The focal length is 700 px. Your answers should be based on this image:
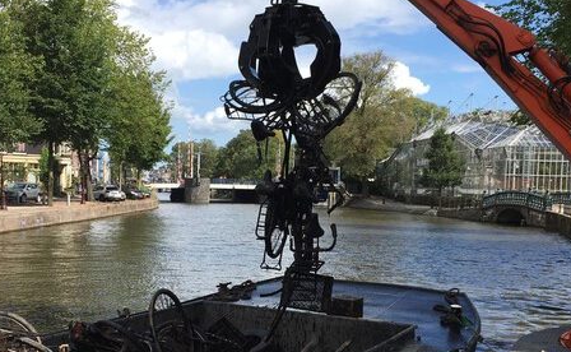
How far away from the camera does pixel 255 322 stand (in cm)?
945

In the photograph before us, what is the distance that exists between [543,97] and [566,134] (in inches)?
23.2

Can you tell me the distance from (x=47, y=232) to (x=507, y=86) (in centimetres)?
2839

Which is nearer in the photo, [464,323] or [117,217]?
[464,323]

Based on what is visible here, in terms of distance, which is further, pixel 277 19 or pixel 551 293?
pixel 551 293

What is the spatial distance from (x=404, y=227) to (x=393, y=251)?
53.9 feet

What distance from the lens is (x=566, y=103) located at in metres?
8.16

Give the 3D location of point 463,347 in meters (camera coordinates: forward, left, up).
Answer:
(8.38, -2.16, -2.09)

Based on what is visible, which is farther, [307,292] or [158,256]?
[158,256]

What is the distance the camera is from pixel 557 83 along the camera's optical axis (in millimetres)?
8117

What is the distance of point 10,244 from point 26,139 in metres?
12.6

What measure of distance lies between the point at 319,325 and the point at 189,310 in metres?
1.81

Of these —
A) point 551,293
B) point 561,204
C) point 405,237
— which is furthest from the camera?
point 561,204

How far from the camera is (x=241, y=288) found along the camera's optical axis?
11.4m

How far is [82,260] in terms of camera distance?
2350cm

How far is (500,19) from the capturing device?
8.65 meters

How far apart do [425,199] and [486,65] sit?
2749 inches

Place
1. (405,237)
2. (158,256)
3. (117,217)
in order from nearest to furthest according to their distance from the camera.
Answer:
(158,256) → (405,237) → (117,217)

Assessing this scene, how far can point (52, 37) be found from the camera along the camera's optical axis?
4223cm

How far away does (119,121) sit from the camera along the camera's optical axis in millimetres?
49980

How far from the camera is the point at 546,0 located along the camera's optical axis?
24.7m

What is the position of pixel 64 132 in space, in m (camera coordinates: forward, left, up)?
(42.14, 13.28, 2.64)

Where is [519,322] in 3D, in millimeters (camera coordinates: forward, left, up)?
(16011, -5447, -3398)
